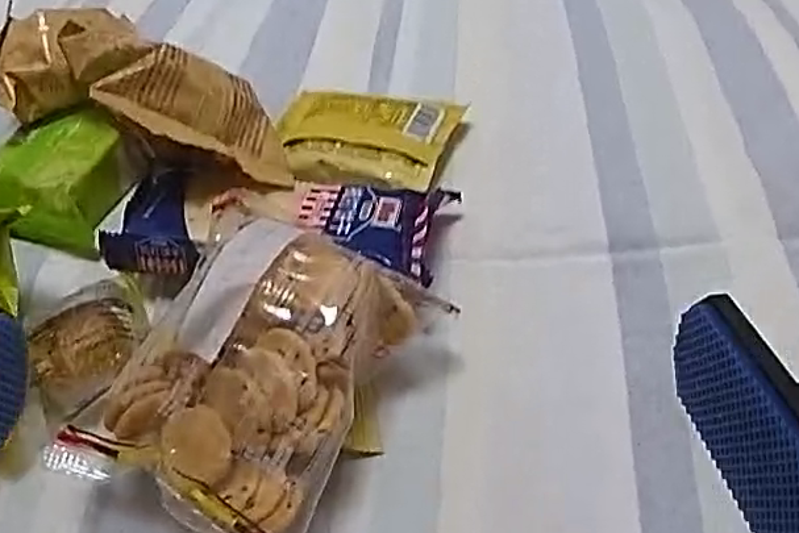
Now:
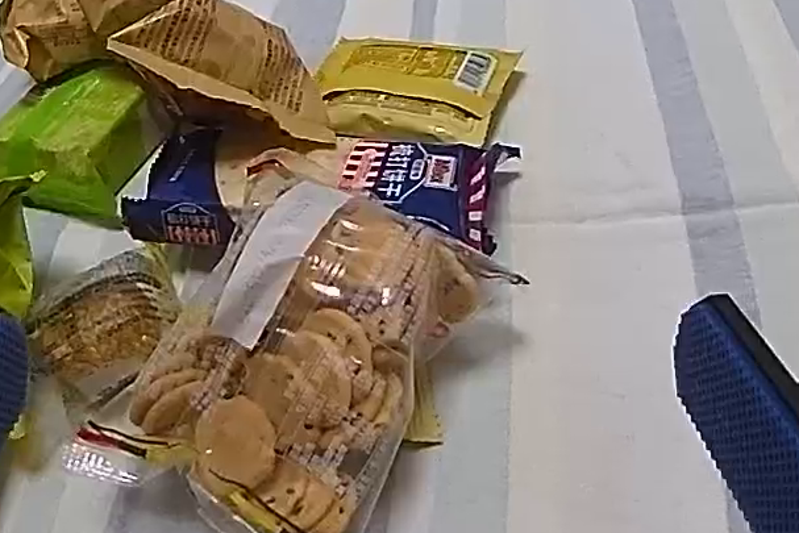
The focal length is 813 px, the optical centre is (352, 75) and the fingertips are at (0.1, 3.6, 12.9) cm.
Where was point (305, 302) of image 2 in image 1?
[259, 323]
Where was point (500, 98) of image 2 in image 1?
[446, 146]
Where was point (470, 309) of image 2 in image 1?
[408, 334]
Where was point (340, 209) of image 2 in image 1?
[292, 242]
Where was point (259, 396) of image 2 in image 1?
[218, 404]
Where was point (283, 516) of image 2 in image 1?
[238, 510]
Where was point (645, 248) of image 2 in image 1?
[573, 283]
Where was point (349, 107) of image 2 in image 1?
[307, 153]
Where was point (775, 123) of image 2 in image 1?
[703, 169]
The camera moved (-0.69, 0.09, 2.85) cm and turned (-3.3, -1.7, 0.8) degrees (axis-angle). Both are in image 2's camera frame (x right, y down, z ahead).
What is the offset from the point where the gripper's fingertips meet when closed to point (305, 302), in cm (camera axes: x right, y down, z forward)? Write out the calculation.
Match in image 1: (259, 323)
Lens distortion: too large to triangulate
Estimated depth: about 18.6 cm
Right of the camera: about -1.1 cm
Down from the camera: about 5.4 cm
From the fingertips = (right, down, depth) - fingertips = (-1.1, 5.4, 18.6) - (0.1, 3.6, 12.9) = (-1.2, 1.8, 5.7) cm
Between the fingers? no
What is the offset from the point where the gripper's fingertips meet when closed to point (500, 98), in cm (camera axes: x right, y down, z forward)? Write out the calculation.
Match in image 1: (446, 146)
Lens distortion: small
Corrected for the turn = (446, 146) rotated by (3.3, 1.7, -0.8) degrees = (471, 98)
Disparity in x = 471 - 500 = -29 px
Pixels from centre = 471 - 352 = 119 px
Depth = (focal length * move right - pixels from centre * move ahead) / disparity = (813 * (-0.69) - 119 * 2.85) / (-29) = (-560.97 - 339.15) / (-29) = -900.12 / (-29) = 31.0 cm
Right of the camera = (x - centre x) * depth / focal length = (500 - 352) * 31.0 / 813 = 5.6 cm
Down from the camera = (y - centre y) * depth / focal length = (98 - 75) * 31.0 / 813 = 0.9 cm
From the fingertips = (right, down, depth) - fingertips = (5.6, 0.9, 31.0) - (0.1, 3.6, 12.9) = (5.5, -2.7, 18.1) cm
Between the fingers? no
